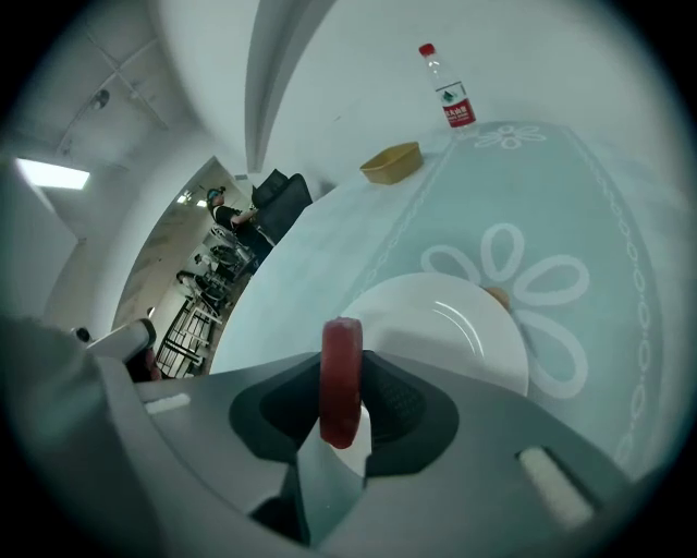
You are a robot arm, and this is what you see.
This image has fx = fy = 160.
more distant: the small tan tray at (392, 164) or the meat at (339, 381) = the small tan tray
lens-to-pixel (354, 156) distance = 81 centimeters
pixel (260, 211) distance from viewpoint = 122 centimeters
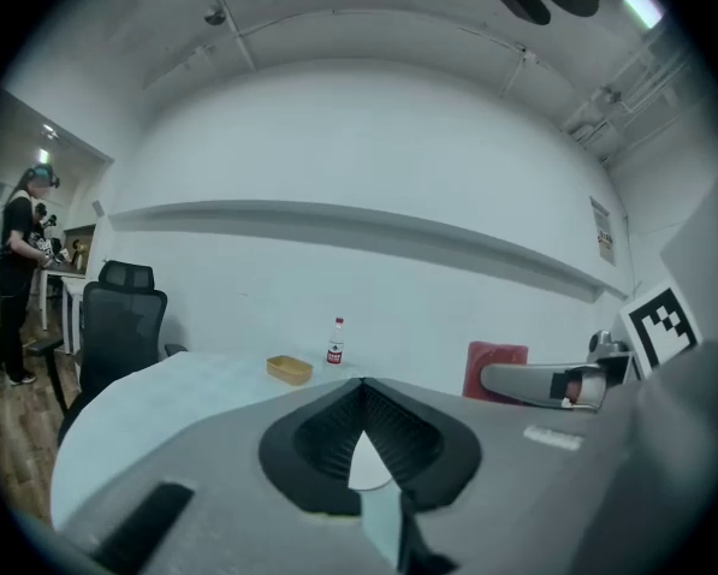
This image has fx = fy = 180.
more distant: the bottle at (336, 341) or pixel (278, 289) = pixel (278, 289)
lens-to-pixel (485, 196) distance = 79 centimeters
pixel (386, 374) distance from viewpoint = 90 centimeters
